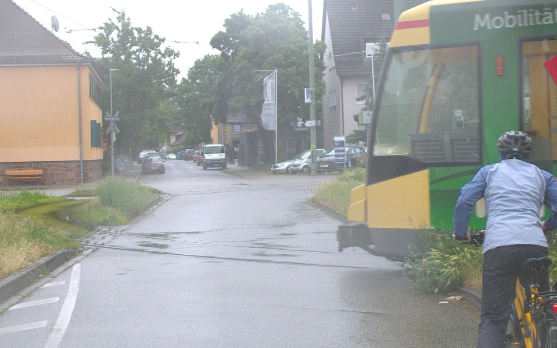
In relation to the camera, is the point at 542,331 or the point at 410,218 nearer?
the point at 542,331

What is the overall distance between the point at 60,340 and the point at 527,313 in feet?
13.1

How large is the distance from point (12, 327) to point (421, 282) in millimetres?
4143

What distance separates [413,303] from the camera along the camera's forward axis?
1188 cm

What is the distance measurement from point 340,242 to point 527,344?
732 cm

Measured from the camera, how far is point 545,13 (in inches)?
476

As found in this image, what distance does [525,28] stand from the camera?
12.2 metres

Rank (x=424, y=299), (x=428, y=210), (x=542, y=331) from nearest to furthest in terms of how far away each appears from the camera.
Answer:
1. (x=542, y=331)
2. (x=424, y=299)
3. (x=428, y=210)

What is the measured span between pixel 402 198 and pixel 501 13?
2.21m

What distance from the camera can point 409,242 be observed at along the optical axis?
13.0 m

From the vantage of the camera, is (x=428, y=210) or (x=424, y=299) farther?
(x=428, y=210)

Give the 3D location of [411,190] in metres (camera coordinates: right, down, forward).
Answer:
(1.41, 0.18, 12.94)

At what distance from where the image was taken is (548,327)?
19.7 ft

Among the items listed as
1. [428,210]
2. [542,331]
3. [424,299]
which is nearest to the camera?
[542,331]

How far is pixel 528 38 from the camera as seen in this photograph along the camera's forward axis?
40.0 feet

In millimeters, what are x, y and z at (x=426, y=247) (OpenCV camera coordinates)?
(1565, 771, 12865)

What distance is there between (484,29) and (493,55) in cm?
27

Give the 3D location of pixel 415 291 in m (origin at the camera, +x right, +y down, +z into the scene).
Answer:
(1.36, 1.16, 12.10)

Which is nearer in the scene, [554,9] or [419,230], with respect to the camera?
[554,9]

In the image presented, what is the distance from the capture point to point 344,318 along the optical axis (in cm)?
1059

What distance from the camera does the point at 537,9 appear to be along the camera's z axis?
12.1 meters

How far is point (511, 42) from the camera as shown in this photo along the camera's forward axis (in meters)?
12.2

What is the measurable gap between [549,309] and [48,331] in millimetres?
4186
